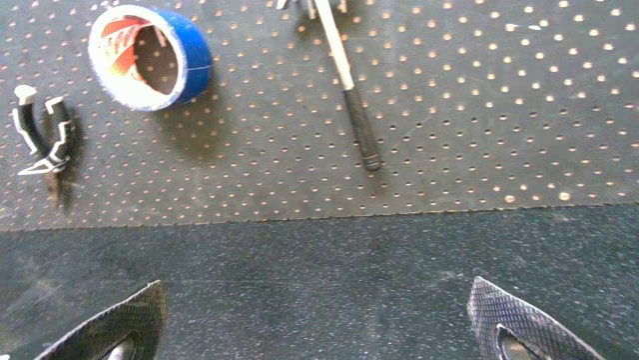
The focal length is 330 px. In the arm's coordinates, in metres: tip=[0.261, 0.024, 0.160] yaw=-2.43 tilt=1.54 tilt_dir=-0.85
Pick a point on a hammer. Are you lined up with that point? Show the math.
Hammer: pixel (348, 85)
Going straight down, the gripper lands: below the image
Gap right in the image ≈ 0.024 m
Gap up in the image ≈ 0.248 m
Image right, in the arm's axes = (cos(yaw), sin(yaw)) = (cos(-2.43), sin(-2.43)) = (-0.757, -0.653)
Image up, in the arm's axes = (-sin(yaw), cos(yaw)) = (0.653, -0.757)
Move = gap right · image right + gap up · image up = 0.024 · (-0.757, -0.653) + 0.248 · (0.653, -0.757) = (0.144, -0.203) m
Target = tip + move = (0.261, 0.024) + (0.144, -0.203) = (0.405, -0.179) m
Length of the move = √(0.144² + (-0.203)²) = 0.249 m
Lined up (within 0.02 m)? 0.249 ≥ 0.02, so no
